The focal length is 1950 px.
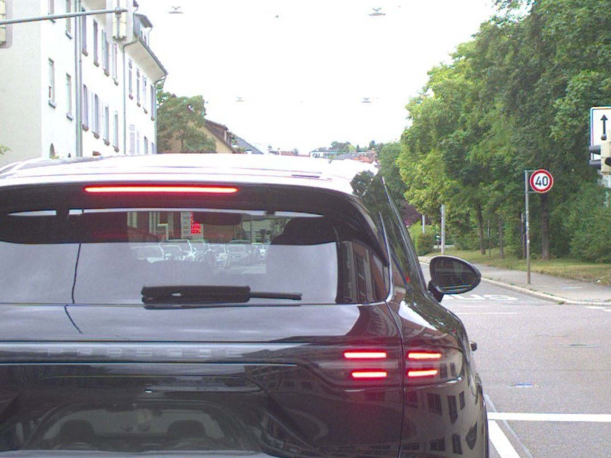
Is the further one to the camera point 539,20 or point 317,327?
point 539,20

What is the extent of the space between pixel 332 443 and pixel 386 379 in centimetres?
28

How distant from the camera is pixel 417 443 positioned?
535 centimetres

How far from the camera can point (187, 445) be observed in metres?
5.30

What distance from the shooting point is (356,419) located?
5.35 m

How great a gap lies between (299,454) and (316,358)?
27cm

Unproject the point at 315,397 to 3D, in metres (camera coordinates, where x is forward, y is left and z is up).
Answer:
(5.40, -0.03, -0.46)

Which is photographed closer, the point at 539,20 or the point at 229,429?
the point at 229,429

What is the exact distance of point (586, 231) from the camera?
237 feet

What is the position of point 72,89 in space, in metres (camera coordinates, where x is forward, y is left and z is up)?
(71.89, 8.54, 5.08)

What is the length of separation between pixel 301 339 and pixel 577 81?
152 feet

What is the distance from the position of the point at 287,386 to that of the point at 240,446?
0.21m

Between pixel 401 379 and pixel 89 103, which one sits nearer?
pixel 401 379

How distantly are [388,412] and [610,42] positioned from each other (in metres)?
42.3

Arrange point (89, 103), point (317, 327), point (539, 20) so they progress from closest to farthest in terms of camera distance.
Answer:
point (317, 327) < point (539, 20) < point (89, 103)

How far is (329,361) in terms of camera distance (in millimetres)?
5417

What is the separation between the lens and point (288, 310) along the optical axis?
17.8ft

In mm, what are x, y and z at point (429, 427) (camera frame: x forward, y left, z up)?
(5318, -338, -539)

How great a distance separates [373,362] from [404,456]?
11.1 inches

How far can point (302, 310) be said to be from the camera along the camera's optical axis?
5.39 metres

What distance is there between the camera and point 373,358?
5.38m

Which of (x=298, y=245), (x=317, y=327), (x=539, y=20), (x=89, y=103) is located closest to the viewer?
(x=317, y=327)

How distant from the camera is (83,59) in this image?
245 feet
